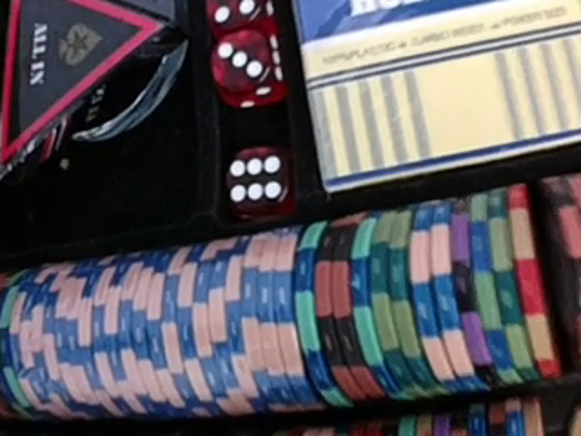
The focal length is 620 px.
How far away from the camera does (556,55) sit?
120mm

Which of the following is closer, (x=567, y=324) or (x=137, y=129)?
(x=567, y=324)

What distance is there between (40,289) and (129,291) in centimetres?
2.5

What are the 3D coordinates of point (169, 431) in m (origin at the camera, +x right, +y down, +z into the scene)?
(-0.028, 0.049, 0.135)

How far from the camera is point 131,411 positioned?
12.7 centimetres

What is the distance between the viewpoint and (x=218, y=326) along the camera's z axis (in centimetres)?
11.5

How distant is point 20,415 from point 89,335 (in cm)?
3.7

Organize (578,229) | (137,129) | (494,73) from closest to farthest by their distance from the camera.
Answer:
(578,229) < (494,73) < (137,129)

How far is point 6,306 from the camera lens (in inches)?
5.20

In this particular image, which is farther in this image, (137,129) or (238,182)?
(137,129)

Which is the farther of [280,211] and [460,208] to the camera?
[280,211]

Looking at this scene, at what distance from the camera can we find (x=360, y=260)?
0.112 meters

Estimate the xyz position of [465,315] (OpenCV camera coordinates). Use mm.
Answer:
(30, 17, 103)

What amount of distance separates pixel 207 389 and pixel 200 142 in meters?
0.061

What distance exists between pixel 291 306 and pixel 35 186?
0.103 metres

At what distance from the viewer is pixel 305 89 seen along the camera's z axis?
142 millimetres

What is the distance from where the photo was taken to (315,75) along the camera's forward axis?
134 millimetres

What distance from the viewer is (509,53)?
12.3cm

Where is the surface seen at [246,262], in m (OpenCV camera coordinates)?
(-0.009, 0.009, 0.119)

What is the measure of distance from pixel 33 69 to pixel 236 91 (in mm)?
60

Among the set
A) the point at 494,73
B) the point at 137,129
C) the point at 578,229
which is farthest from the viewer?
the point at 137,129

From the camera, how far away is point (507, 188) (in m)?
0.115

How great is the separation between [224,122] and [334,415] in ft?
0.247
